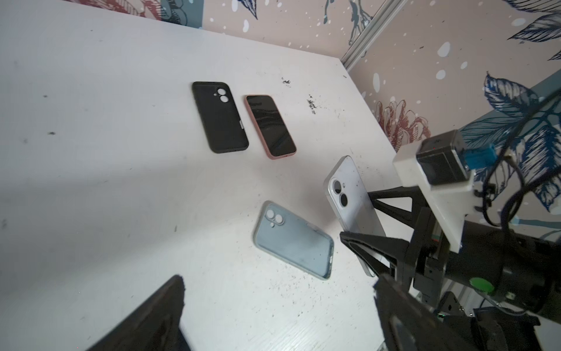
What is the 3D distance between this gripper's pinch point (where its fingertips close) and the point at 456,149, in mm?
157

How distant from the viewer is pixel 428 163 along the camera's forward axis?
0.516ft

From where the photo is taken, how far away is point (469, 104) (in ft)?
1.748

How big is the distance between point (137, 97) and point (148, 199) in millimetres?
169

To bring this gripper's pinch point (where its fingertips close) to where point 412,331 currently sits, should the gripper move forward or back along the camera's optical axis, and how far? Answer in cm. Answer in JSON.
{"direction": "back", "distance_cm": 2.4}

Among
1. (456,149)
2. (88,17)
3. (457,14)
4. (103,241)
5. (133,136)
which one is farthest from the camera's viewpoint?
(457,14)

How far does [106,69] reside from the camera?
323mm

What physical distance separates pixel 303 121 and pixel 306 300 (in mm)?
361

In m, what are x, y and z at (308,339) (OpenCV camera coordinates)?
(0.043, 0.229, 0.287)

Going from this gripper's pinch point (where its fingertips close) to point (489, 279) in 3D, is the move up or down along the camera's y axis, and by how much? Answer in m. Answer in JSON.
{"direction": "down", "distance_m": 0.034}

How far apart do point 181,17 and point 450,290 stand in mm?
867

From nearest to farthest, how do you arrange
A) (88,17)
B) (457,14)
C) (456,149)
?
1. (456,149)
2. (88,17)
3. (457,14)

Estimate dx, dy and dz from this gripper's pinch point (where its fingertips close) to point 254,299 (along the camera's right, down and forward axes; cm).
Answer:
(-3.4, 11.7, 18.3)

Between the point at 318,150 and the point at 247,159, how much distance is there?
19.1cm

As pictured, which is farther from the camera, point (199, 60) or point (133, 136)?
point (199, 60)

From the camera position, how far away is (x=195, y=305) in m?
0.244

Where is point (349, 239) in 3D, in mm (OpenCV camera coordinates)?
(84, 76, 236)

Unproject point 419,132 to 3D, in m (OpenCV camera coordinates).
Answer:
(0.458, -0.119, 0.642)

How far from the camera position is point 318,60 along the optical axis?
2.244 feet

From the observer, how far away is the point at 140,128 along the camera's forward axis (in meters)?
0.307

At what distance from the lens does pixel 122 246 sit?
237 mm

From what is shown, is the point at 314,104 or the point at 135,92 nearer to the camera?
the point at 135,92

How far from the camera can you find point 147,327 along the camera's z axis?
2.72 inches

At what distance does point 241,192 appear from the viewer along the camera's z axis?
33.8cm

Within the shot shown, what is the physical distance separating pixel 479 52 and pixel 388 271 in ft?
2.020

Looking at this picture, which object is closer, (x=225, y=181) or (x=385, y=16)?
(x=225, y=181)

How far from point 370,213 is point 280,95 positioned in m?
0.349
